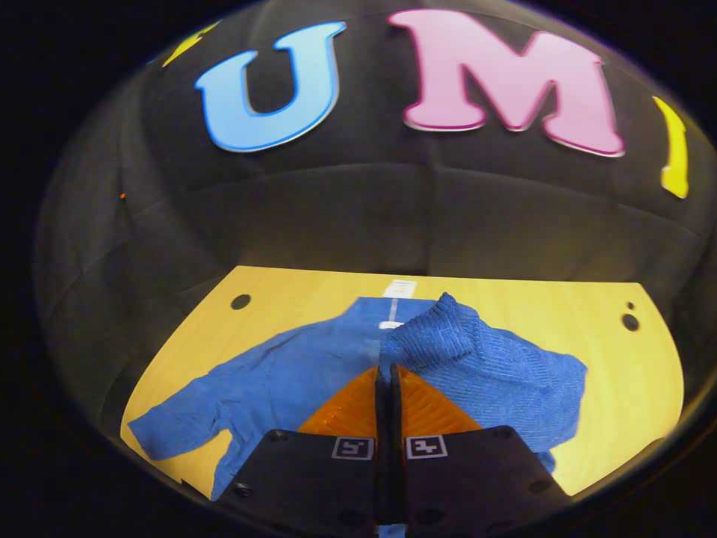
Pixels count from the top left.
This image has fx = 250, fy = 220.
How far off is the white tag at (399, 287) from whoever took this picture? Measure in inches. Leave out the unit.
18.9
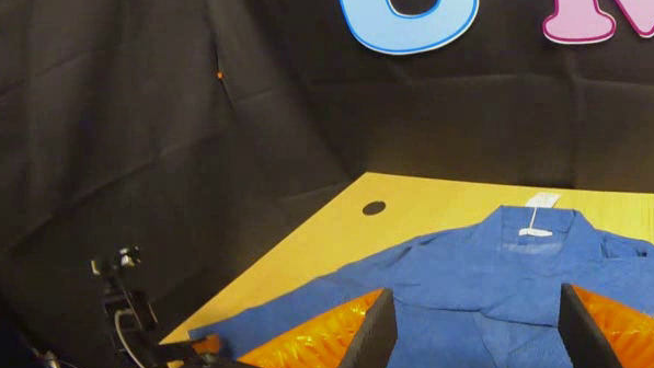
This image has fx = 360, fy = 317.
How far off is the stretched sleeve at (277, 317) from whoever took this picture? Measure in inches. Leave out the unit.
23.3
